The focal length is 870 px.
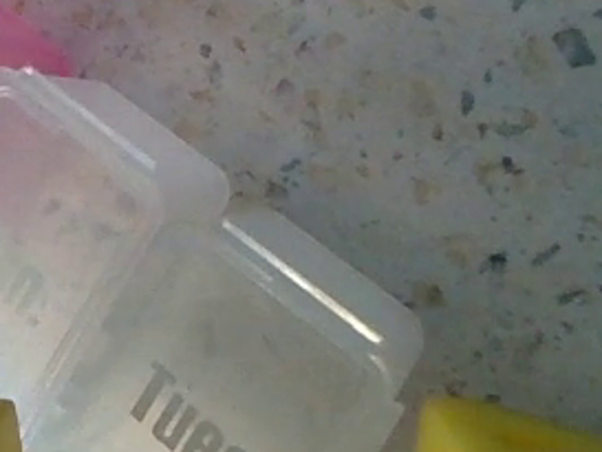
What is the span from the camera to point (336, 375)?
0.087 metres

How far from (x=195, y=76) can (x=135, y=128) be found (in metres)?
0.015

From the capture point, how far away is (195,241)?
0.089 m

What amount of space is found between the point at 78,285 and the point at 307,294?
0.025m

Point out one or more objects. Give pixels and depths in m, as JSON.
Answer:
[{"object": "pill box", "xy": [47, 245], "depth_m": 0.094}]

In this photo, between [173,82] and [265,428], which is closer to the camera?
[265,428]

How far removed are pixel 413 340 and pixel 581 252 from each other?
0.021 m

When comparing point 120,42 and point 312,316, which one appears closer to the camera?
point 312,316

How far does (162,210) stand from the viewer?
88mm

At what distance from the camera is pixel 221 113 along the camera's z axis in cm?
11.0

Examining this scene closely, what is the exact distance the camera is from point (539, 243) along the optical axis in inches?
3.93

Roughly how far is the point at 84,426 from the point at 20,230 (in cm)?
2.3

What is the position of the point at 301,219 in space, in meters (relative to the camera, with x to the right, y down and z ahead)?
(0.000, -0.001, 0.108)

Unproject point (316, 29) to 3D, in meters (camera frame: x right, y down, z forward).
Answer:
(0.002, -0.024, 0.104)

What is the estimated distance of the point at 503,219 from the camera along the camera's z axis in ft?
0.330

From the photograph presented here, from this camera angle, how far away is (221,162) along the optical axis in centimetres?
11.1

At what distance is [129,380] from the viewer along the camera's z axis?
93mm
